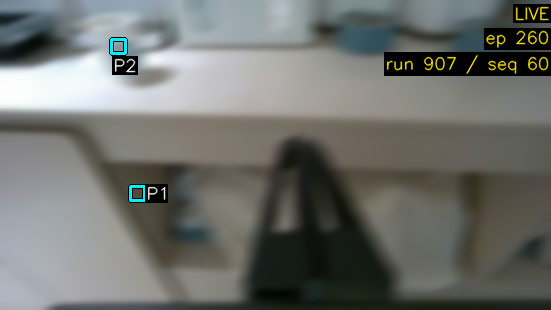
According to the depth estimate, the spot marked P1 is 592 millimeters from the camera.
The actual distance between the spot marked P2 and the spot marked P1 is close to 304 millimeters.
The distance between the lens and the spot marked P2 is 415 millimeters.
